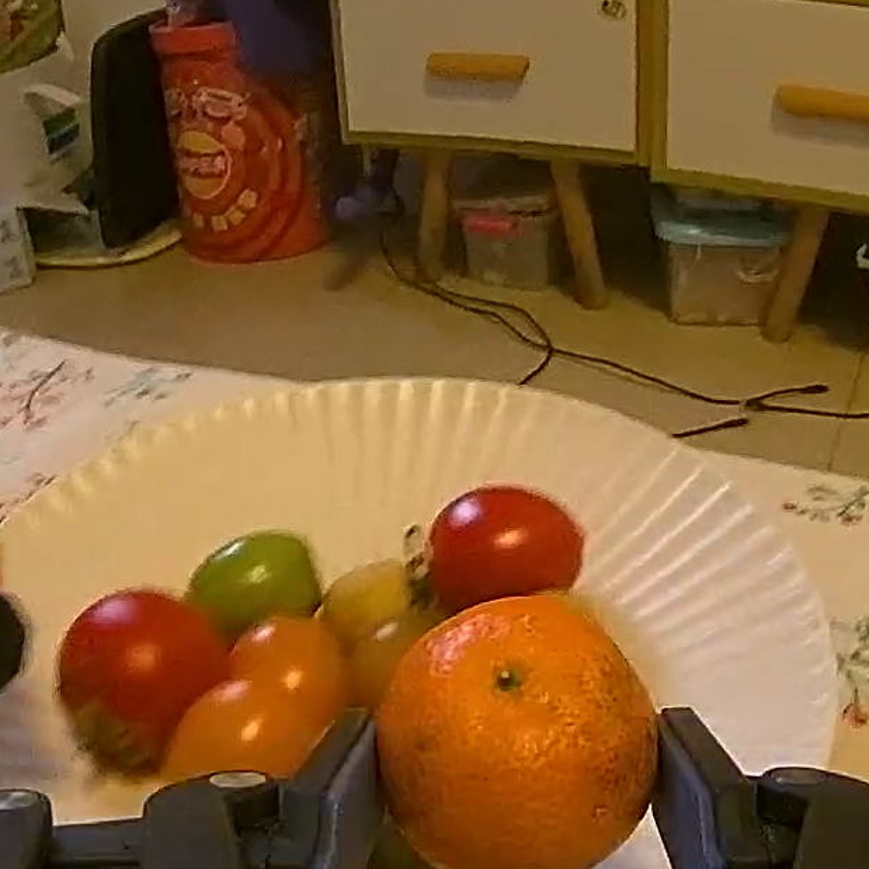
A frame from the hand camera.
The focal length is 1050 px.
Gust hitting the wide white ribbed plate @ (715, 609) on its centre-facing side: would it move left or right in the photo?
right
Which side of the photo, top or bottom, should a crop start from so that the red tomato @ (504, 539) disappears before the big orange mandarin @ (511, 723)?
top
Which way, left or right, should you tell someone standing behind the camera and facing the same way to turn so the wide white ribbed plate @ (715, 609) is straight ahead?
right
